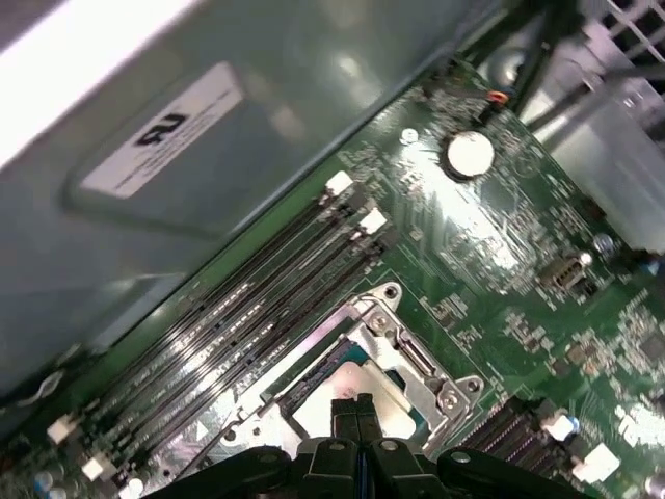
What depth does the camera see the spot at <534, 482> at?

Somewhere near 9.3 cm.

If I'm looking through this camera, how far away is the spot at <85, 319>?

The depth is 13.3 cm.

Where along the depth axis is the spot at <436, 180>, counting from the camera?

Close to 18.4 cm.

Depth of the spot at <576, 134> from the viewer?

The depth is 20.2 cm.

